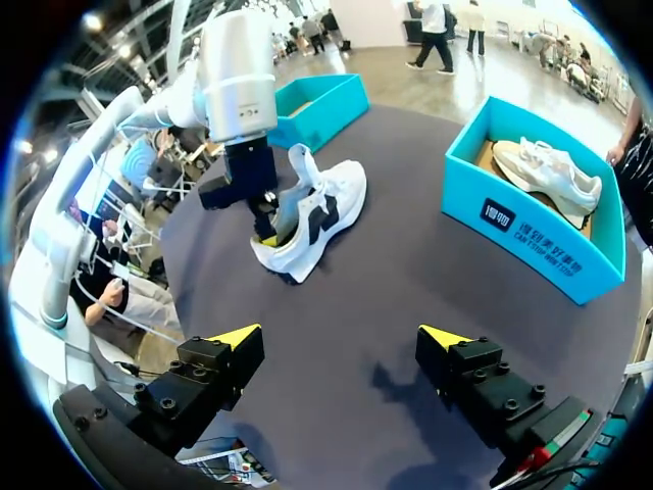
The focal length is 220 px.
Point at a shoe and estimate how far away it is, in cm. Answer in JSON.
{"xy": [324, 203], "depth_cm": 38.3}
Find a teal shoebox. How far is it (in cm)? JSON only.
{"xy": [497, 213], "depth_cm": 26.8}
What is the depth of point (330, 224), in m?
0.398
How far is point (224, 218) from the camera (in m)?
0.603
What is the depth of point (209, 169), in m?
0.852
